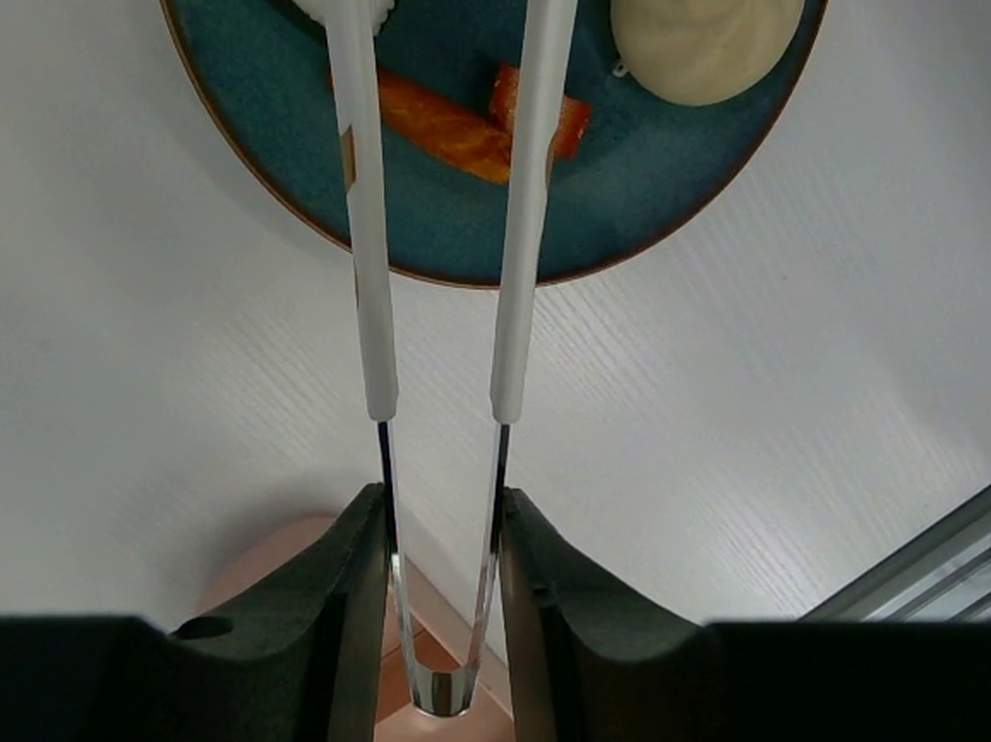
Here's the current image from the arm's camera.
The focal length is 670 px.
> Suppose a grasp at the current spot misses the food @ (x=696, y=48). Seen from the camera, which side of the empty grasp is the food @ (x=696, y=48) on, right or left? Format: JSON
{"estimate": "right"}
> Scanning the gripper left-to-right across the camera view, does it line up with the food @ (x=696, y=48) after or before crossing where it is now? Format: JSON
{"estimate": "after"}
